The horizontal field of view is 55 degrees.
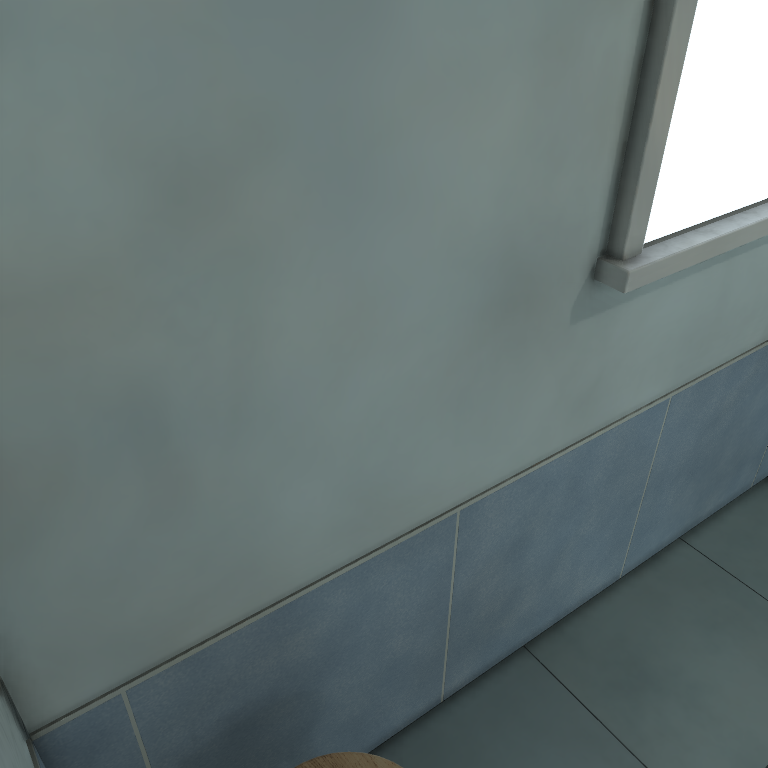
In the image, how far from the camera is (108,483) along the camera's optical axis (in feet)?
2.719

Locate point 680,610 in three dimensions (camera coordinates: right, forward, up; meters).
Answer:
(0.741, 1.826, -0.566)

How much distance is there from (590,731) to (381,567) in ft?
2.335

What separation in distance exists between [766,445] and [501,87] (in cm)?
162.6

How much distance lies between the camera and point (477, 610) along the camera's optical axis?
4.953 feet

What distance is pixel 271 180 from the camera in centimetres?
77.0

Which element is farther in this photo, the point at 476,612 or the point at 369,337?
the point at 476,612

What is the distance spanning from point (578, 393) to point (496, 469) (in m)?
0.213

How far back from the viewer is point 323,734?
4.512ft

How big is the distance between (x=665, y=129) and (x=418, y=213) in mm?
431

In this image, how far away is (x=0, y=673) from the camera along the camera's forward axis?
2.839 ft

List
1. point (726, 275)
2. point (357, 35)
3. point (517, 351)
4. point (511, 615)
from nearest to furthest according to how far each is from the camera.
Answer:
point (357, 35) → point (517, 351) → point (726, 275) → point (511, 615)

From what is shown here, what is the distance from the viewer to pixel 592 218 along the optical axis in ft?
3.694

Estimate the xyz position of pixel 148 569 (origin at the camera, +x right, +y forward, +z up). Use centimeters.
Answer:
(-29.9, 92.6, -23.5)

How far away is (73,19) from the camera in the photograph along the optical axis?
0.595 meters

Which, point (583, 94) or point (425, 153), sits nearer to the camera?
point (425, 153)

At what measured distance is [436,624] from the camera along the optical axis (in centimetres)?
143.4

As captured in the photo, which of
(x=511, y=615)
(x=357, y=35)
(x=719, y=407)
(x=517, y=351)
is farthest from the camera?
(x=719, y=407)

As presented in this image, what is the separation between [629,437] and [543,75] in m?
0.861

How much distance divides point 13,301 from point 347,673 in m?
0.926

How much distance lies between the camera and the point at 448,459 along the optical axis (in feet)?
3.946

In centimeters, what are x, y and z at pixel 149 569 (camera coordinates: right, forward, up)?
(-29.8, 92.7, -23.5)

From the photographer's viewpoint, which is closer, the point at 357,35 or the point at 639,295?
the point at 357,35
